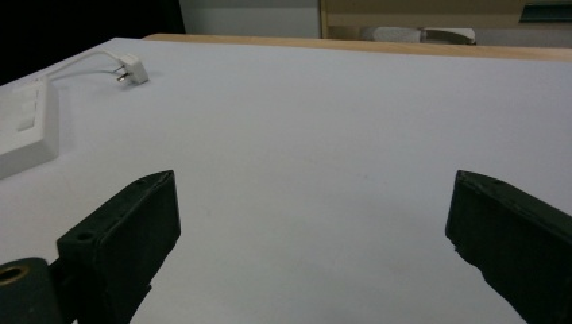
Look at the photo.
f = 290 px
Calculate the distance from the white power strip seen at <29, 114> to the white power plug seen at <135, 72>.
about 13.0 cm
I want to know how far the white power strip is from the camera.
about 32.8 cm
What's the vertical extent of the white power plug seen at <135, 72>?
about 3.5 cm
